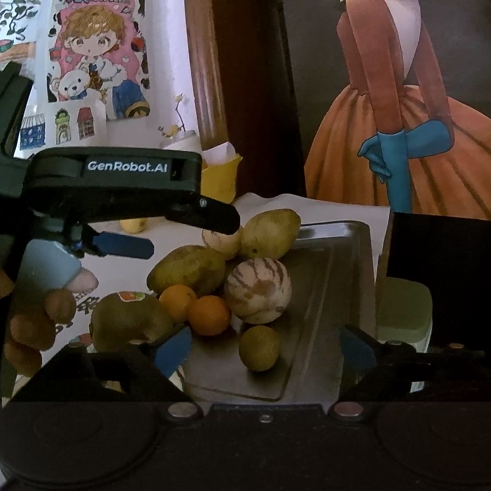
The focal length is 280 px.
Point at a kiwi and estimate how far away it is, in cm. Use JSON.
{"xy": [128, 321], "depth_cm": 17.3}
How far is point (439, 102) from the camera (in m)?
0.52
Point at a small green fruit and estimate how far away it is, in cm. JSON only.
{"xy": [258, 347], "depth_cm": 16.6}
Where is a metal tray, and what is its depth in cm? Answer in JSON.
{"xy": [323, 286], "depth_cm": 25.2}
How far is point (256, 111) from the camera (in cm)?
69.8
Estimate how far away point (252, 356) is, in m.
0.17
